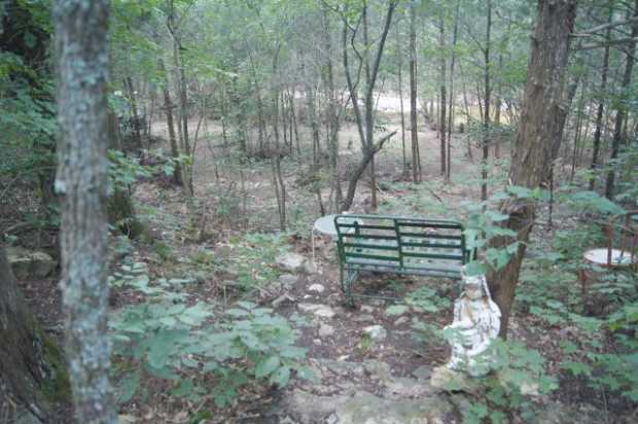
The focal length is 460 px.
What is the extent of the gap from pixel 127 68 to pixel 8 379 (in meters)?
4.89

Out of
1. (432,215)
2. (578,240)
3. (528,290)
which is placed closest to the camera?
(528,290)

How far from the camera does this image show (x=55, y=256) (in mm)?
4949

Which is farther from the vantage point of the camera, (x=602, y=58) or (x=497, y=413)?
(x=602, y=58)

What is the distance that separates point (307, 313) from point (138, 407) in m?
2.13

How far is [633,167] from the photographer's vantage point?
5840 millimetres

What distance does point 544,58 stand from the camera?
131 inches

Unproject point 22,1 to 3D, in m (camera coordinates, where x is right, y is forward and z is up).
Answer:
(-2.14, 3.30, 1.51)

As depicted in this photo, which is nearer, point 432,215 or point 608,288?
point 608,288

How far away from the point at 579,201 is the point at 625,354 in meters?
1.89

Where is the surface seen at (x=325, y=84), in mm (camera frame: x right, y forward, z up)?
(175, 12000, 3326)

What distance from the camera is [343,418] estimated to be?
297cm

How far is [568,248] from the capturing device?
598 centimetres

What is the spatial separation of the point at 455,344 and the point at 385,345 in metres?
0.88

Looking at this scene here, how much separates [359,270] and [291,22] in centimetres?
834

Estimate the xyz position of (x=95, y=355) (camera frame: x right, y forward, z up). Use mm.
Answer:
(-864, 1771, -554)

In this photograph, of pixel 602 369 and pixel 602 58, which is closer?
pixel 602 369

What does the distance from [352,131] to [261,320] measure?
22274 mm

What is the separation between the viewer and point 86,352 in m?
1.76

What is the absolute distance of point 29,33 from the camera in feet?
12.8

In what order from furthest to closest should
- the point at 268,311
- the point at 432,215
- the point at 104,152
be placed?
the point at 432,215
the point at 268,311
the point at 104,152

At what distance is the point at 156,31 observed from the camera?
9906 millimetres

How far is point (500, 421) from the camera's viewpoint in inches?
116
